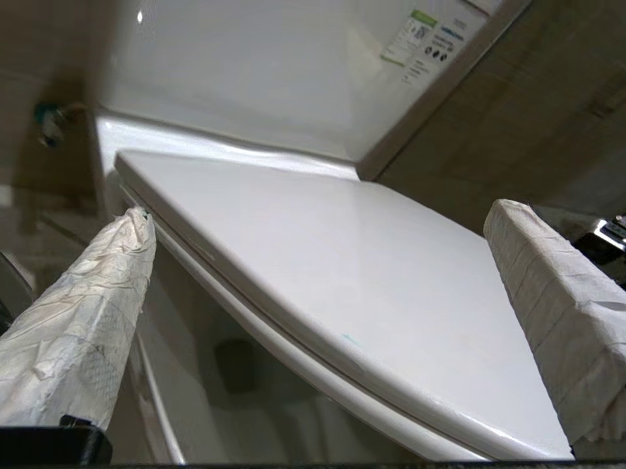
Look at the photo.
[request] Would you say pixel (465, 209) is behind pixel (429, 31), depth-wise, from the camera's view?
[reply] yes
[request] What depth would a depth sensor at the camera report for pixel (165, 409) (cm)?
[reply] Somewhere near 32.8 cm.
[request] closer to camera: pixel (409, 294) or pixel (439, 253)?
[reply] Pixel (409, 294) is nearer.
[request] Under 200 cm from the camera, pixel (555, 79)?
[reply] yes
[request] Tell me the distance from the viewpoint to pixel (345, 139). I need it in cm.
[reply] Roughly 63.6 cm.
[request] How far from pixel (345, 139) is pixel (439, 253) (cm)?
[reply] Just about 26.9 cm.
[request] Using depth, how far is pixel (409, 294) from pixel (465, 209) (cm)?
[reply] Estimated: 117.8 cm.
